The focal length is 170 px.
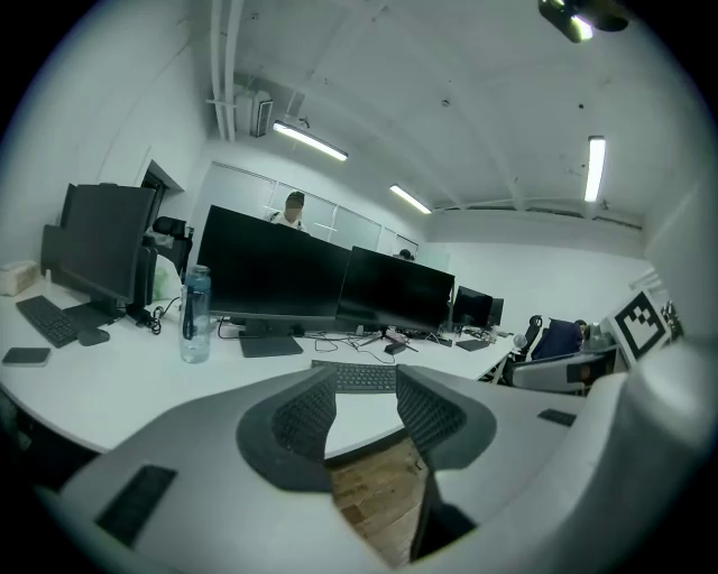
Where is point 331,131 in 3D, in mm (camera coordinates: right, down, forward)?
(-592, -2900, 2514)

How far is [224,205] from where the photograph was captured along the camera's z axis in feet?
6.887

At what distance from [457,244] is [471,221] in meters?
0.707

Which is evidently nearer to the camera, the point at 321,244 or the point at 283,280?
the point at 283,280

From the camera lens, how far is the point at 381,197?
3.627 meters

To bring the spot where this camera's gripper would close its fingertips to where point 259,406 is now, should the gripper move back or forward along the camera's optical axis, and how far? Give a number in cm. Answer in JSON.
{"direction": "back", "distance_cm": 5.3}

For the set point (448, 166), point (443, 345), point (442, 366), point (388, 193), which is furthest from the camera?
point (388, 193)

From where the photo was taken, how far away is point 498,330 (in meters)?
1.426

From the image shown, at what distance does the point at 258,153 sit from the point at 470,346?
3908 mm

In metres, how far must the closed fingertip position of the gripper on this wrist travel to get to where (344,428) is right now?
0.322

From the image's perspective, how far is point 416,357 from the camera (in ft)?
2.612

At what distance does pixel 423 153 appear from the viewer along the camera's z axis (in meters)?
2.550

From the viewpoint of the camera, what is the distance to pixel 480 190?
2919mm

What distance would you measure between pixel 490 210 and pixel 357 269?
4296mm

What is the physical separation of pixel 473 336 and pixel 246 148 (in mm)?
4243

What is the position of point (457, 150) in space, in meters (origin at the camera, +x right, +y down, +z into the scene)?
(1.596, -2.285, 2.199)

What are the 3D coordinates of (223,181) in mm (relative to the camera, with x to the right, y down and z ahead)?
(-2226, -1672, 1999)

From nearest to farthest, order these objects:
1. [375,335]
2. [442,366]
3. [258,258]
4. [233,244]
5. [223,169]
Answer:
[233,244] < [258,258] < [442,366] < [375,335] < [223,169]

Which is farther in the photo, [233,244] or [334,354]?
[334,354]

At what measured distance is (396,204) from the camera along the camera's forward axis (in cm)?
386.8

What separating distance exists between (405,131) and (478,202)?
217.2 cm

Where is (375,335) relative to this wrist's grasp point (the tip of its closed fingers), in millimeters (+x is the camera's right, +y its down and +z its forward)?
(64, 243, 854)

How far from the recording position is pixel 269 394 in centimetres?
6.7

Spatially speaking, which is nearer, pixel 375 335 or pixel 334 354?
pixel 334 354

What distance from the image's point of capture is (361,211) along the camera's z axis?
3432 mm

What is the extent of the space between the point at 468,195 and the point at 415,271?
3835 millimetres

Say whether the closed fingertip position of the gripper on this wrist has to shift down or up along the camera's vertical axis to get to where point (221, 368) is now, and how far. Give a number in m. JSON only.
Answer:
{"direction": "down", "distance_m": 0.172}
